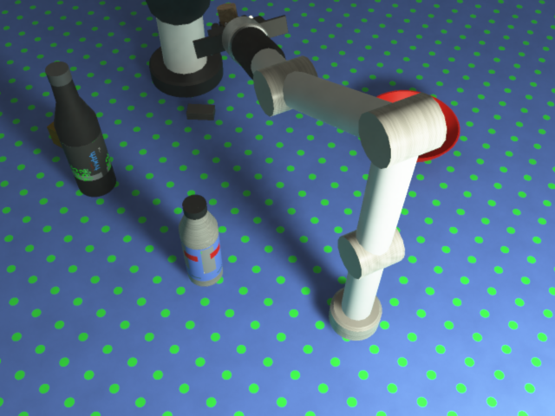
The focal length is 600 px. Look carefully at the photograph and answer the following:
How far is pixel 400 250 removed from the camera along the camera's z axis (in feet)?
2.18

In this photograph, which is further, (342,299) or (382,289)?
(382,289)

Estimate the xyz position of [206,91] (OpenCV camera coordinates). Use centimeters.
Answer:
(-12.8, -21.2, 108.5)

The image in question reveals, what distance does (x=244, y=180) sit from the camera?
967 millimetres

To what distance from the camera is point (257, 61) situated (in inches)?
27.30

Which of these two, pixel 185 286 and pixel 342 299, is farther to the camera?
pixel 185 286

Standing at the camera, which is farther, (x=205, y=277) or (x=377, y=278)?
(x=205, y=277)

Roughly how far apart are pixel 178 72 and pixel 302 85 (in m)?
0.52

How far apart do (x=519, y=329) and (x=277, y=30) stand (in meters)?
0.52

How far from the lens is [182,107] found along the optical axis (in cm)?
107.0

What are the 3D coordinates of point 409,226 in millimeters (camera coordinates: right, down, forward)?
(203, 29, 915)

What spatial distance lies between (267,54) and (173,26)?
363 mm

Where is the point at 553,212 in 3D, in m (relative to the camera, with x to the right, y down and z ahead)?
(0.432, 0.007, 0.935)

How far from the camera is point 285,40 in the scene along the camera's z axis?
1.19 metres

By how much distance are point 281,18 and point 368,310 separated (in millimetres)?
405

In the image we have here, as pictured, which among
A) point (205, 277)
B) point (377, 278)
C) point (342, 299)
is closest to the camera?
point (377, 278)

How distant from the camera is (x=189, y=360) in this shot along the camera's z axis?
781 millimetres

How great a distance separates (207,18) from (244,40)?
0.54m

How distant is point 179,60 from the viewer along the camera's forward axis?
3.439 feet

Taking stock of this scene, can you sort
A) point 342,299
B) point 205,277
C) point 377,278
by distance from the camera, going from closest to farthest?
point 377,278
point 342,299
point 205,277

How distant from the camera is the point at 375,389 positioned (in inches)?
29.92

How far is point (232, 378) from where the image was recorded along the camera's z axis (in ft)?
2.52

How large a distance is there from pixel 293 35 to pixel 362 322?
2.144 ft
